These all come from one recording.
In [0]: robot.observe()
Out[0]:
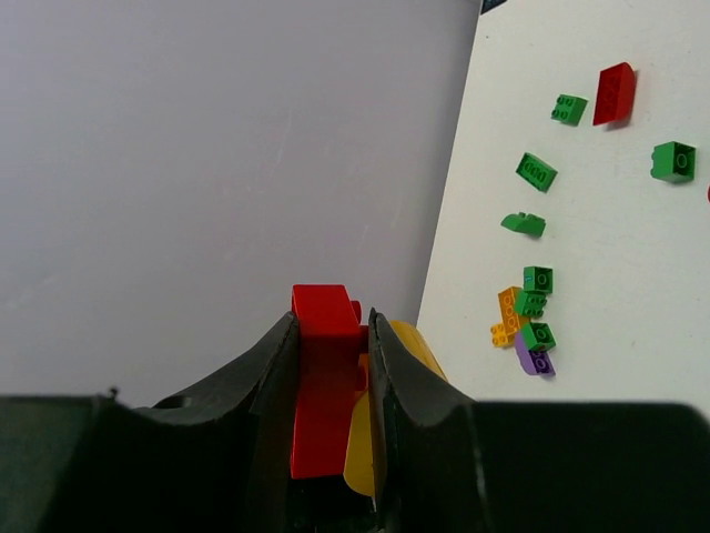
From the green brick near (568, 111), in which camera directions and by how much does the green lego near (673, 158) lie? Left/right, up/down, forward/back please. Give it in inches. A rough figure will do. right 1 inch, then down 4 inches, then back 6 inches
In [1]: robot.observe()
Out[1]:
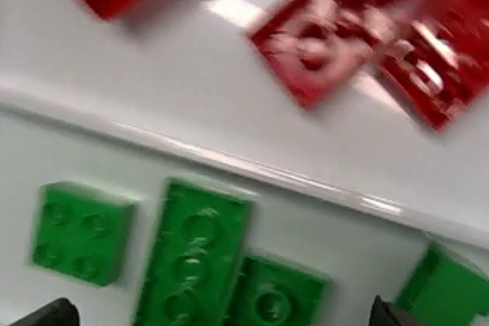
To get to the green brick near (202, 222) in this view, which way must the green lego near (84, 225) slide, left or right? right
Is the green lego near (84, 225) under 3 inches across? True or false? true
